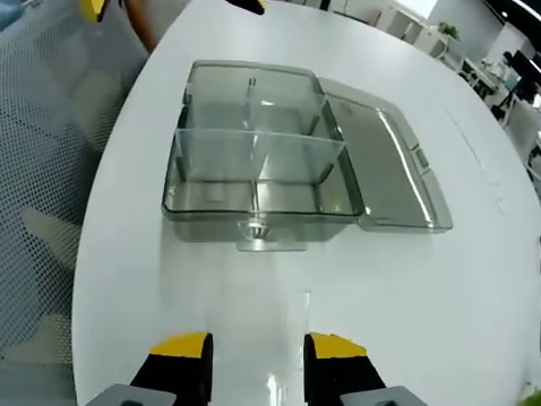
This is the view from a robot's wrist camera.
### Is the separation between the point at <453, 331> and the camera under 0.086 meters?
No.

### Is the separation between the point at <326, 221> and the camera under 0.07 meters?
No.

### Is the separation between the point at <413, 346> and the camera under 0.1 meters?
No.

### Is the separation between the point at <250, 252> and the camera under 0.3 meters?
Yes.

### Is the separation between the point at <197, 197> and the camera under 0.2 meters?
Yes.

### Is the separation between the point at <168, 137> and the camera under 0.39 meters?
Yes.

